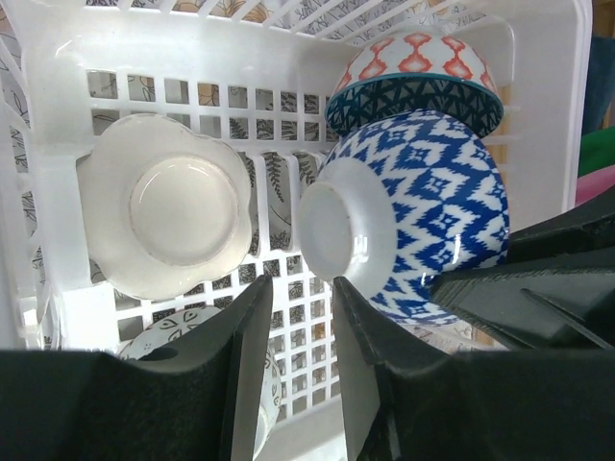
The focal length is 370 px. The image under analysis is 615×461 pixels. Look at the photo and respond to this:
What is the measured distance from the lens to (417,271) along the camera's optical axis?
0.547 feet

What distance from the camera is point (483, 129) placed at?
22.7cm

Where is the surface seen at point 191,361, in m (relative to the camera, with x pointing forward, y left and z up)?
(0.069, 0.022, -0.024)

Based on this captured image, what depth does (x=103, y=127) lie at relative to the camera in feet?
0.698

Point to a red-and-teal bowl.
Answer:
(415, 79)

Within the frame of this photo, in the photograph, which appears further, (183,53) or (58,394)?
(183,53)

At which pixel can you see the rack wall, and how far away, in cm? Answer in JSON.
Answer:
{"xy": [58, 143], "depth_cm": 20.2}

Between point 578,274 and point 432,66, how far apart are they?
0.118 meters

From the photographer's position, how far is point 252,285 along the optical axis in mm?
131

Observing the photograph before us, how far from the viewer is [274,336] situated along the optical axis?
28.5 centimetres

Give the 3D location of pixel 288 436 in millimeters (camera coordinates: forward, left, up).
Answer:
(301, 18, -164)

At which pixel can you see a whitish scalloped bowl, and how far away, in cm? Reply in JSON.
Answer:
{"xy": [183, 216], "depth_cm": 18.9}

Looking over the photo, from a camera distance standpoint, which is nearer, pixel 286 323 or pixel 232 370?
pixel 232 370

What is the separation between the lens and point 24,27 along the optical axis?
0.620 feet

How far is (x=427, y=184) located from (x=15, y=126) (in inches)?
8.17

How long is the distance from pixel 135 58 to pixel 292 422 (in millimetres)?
289

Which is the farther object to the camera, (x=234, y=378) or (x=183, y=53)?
(x=183, y=53)

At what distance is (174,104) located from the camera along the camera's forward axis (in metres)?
0.233

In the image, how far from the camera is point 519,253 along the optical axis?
180 mm

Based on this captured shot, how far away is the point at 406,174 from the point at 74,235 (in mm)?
180
